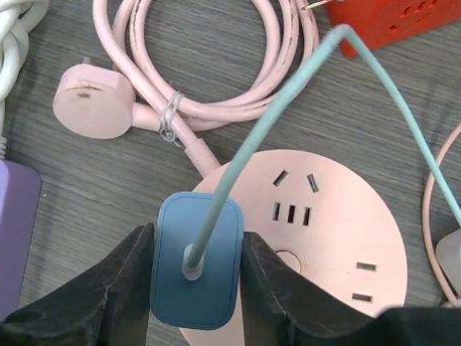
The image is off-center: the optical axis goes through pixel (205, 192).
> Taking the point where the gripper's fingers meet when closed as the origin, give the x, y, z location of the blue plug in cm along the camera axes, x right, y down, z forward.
(0.1, 0.7, -1.9)
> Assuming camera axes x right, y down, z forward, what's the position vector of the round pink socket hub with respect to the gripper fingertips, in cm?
(5.5, 0.3, 2.8)
